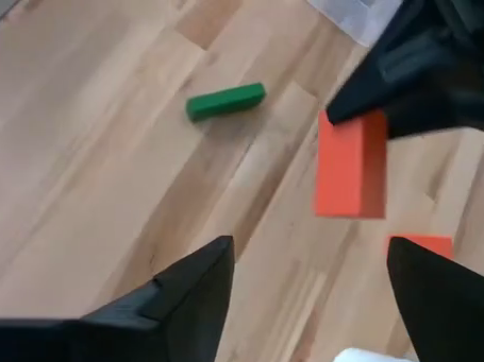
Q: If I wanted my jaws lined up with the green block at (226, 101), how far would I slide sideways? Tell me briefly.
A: 66 mm to the left to line up with the green block at (226, 101).
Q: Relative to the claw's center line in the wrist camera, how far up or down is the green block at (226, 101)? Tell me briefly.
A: Approximately 28 mm up.
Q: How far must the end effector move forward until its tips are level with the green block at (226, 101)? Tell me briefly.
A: 230 mm or so.
